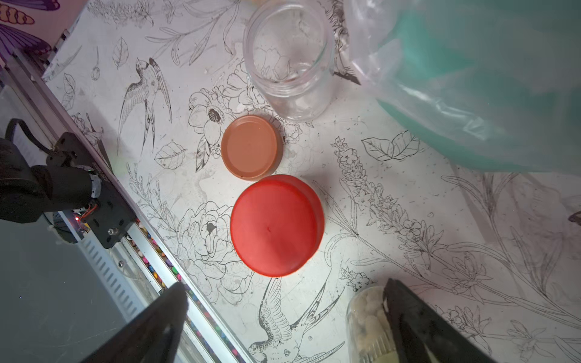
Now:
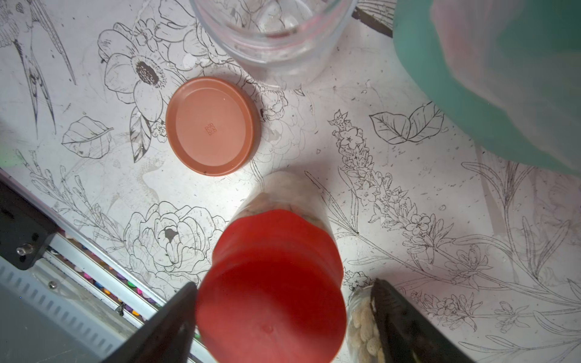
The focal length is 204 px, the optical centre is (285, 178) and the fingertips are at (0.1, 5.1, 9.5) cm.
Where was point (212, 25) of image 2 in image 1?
[256, 81]
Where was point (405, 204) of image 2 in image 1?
[396, 210]
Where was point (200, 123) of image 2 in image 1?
[242, 143]
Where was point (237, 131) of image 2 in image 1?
[265, 149]
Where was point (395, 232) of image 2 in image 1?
[390, 236]
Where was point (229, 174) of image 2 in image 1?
[258, 179]
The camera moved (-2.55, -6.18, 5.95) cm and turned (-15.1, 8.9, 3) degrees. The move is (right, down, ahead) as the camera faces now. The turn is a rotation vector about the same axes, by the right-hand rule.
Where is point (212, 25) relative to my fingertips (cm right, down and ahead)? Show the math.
Match in image 1: (256, 81)
Lens distortion: small, but non-square pixels can throw off triangulation
Depth: about 9.5 cm
Right of the camera: about -3.4 cm
Down from the camera: about -6.6 cm
From the fingertips = (right, down, depth) - fingertips = (-3.4, -6.6, 9.5) - (0.1, 5.1, 9.5) = (-3.5, -11.7, 0.0) cm
If I closed now, would that point be between the fingertips? no
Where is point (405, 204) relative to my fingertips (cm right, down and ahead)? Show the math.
Match in image 1: (396, 210)
Lens distortion: small
With the camera's turn undone = (396, 210) rotated by (15.1, -8.9, -3) degrees = (358, 151)
Disparity in y = 151 - 204 = -53 px
Pixels from centre = 151 - 178 = -27 px
Depth = (focal length * move down - pixels from centre * move ahead) / disparity = (204 * (-6.18) - (-27) * 5.95) / (-53) = (-1260.72 - (-160.65)) / (-53) = -1100.07 / (-53) = 20.8 cm
Right of the camera: about 12.2 cm
Down from the camera: about 2.5 cm
From the fingertips = (right, down, depth) - fingertips = (12.2, 2.5, 20.8) - (0.1, 5.1, 9.5) = (12.1, -2.6, 11.3) cm
If I closed now, would that point be between the fingertips? no
